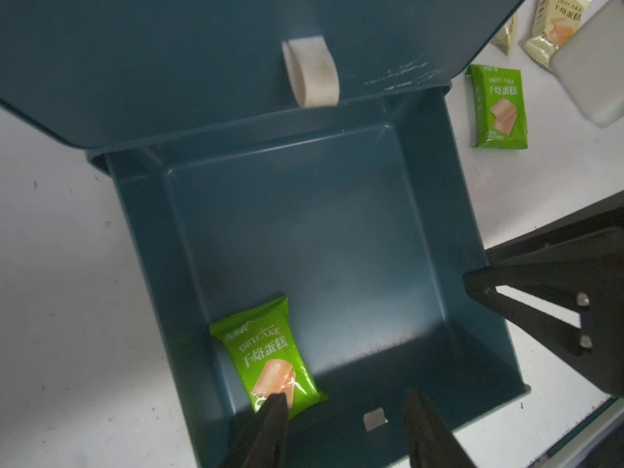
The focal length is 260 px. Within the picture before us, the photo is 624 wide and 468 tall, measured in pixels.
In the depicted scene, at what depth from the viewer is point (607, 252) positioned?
0.089m

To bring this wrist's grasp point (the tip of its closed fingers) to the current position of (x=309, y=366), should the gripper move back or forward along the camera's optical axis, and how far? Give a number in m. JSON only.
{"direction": "forward", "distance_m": 0.099}

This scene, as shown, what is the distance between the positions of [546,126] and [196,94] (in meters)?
0.339

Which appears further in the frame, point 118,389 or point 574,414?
point 574,414

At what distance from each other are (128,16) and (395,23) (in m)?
0.084

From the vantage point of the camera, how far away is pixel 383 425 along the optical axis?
16.9 centimetres

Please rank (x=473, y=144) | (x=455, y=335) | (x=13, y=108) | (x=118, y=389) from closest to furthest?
(x=13, y=108) → (x=118, y=389) → (x=455, y=335) → (x=473, y=144)

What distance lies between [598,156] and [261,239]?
36.8cm

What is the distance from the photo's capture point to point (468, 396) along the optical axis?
17.1 cm

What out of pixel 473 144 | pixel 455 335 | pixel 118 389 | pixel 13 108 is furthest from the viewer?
pixel 473 144

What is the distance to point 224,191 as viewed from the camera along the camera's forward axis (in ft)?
0.640

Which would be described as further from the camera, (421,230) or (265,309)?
(421,230)

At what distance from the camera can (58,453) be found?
16.2 cm

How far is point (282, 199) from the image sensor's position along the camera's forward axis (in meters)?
0.203

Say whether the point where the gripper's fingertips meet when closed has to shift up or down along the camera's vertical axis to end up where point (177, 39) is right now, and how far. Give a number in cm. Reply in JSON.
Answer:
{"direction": "up", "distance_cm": 10.6}

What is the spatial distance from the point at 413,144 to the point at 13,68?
21.2 cm

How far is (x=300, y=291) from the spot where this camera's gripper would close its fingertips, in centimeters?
10.5

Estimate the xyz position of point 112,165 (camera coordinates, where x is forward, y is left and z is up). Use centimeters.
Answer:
(13.0, 9.6, 3.1)

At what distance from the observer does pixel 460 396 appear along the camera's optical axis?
0.174 meters

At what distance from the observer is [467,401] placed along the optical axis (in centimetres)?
16.7

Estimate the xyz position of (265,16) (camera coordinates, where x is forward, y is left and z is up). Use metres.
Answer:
(0.080, 0.014, 0.061)

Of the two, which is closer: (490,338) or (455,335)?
(490,338)

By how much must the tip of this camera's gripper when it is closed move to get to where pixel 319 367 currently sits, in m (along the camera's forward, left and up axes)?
(0.099, -0.002, -0.041)

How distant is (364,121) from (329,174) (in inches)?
2.01

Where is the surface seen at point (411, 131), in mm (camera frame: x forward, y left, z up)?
(208, -80, 76)

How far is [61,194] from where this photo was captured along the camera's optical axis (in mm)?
179

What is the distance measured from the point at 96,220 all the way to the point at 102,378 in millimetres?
96
